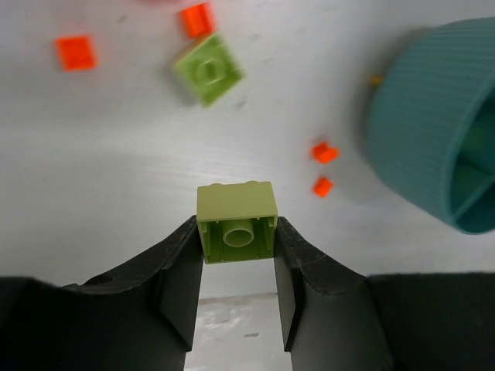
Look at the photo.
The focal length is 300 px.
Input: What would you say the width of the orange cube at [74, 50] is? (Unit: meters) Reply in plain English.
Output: From the image, the width of the orange cube at [74, 50] is estimated at 0.017 m.
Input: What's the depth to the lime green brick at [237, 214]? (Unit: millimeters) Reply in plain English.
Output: The distance from the camera to the lime green brick at [237, 214] is 118 mm.
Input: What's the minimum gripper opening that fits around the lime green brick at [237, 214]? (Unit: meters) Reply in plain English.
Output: A grasp on the lime green brick at [237, 214] requires a jaw opening of about 0.032 m.
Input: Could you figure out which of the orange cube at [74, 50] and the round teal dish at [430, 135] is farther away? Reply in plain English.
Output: Between the orange cube at [74, 50] and the round teal dish at [430, 135], the greater distance from the camera belongs to the round teal dish.
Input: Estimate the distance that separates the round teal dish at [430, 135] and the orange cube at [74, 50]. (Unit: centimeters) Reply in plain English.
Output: Going straight from the round teal dish at [430, 135] to the orange cube at [74, 50] covers 21.1 cm.
